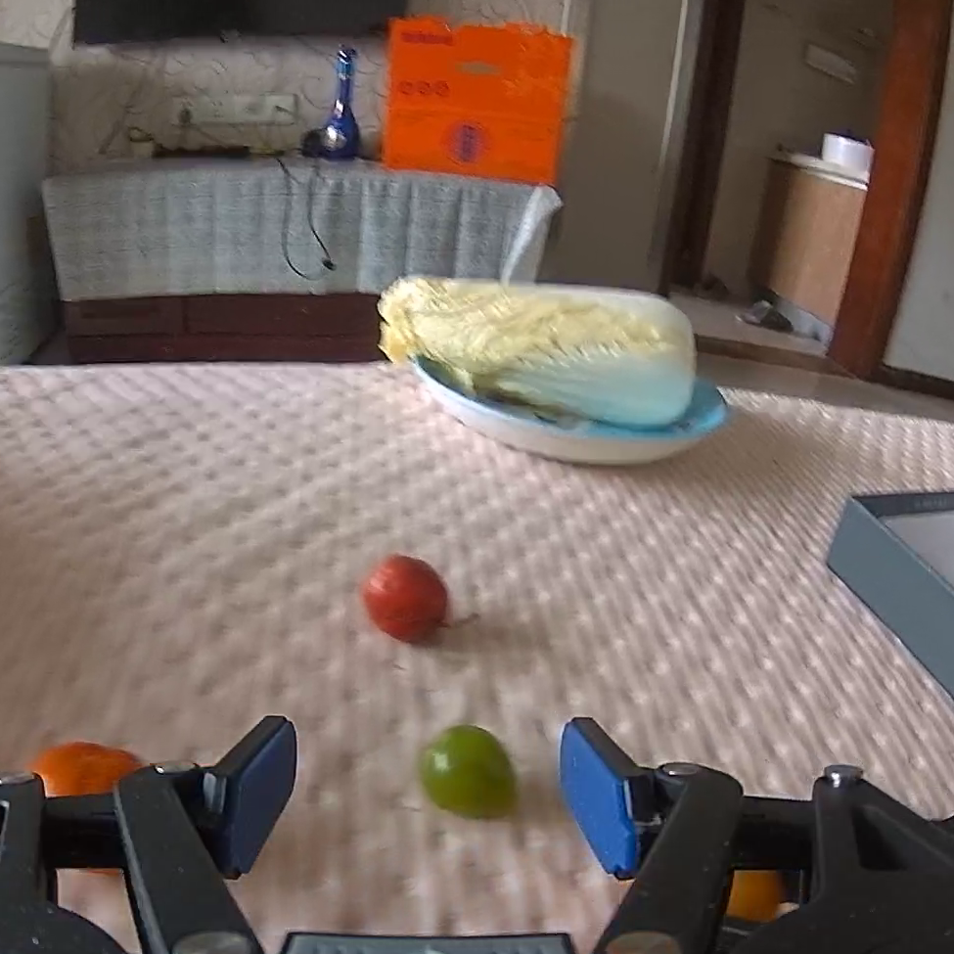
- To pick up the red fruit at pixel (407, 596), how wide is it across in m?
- 0.029 meters
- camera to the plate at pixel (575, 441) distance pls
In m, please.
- 0.388 meters
